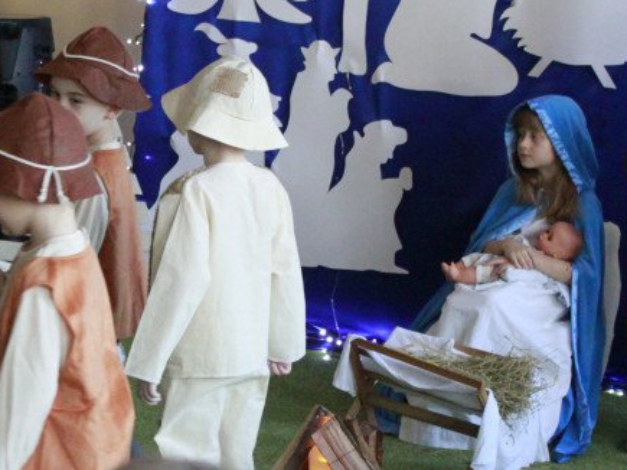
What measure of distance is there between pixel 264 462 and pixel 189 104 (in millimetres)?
1552

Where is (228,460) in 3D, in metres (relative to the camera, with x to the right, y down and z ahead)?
(-0.23, 0.61, 3.73)

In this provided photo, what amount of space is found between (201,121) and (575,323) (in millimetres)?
2105

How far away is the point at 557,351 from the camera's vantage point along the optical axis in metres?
5.09

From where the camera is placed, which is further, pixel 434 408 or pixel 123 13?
pixel 123 13

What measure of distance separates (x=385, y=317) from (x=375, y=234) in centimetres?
38

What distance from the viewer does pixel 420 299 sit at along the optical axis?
240 inches

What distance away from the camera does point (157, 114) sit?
20.6 feet

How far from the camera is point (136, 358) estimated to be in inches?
134

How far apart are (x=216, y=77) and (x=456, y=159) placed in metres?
2.45

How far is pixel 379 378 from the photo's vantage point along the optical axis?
4942 mm

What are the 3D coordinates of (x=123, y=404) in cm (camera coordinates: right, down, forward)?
(-36, 32, 264)

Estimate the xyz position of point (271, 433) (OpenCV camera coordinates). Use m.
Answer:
(-0.15, 0.72, 5.04)

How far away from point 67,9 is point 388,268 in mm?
2029

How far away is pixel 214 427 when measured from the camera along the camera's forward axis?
363 cm

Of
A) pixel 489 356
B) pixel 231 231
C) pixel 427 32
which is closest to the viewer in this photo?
pixel 231 231

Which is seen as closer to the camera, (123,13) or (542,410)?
(542,410)

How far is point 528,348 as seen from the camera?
5048 millimetres

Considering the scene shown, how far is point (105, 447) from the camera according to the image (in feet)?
8.48

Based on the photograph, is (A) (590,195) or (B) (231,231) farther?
(A) (590,195)

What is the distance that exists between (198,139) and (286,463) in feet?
3.58

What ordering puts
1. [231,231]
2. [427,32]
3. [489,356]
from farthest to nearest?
1. [427,32]
2. [489,356]
3. [231,231]

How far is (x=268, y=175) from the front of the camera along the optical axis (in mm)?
3691
